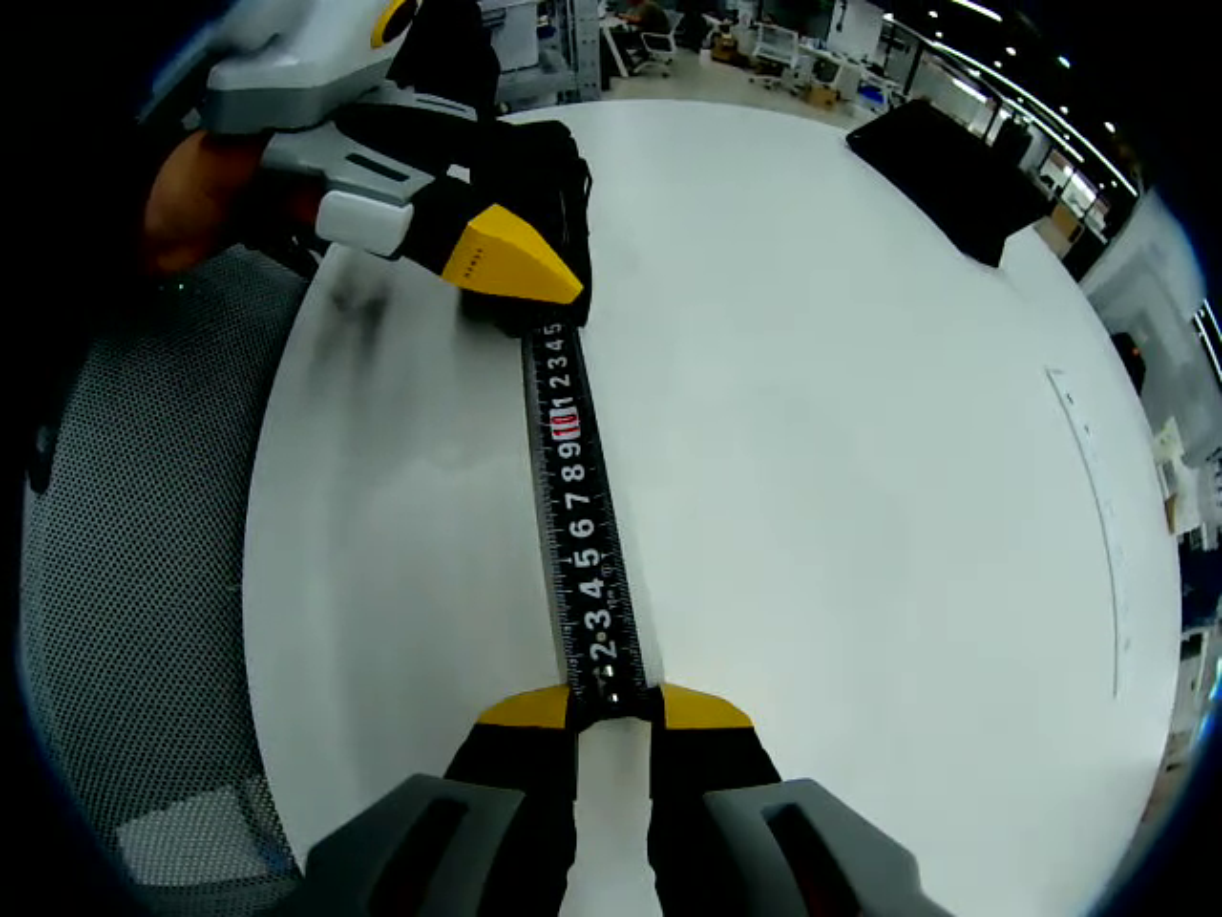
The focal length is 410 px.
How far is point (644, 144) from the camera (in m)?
0.26
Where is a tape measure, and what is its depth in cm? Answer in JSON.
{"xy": [583, 558], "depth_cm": 12.3}
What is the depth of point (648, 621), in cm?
13.6
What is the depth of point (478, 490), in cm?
15.3
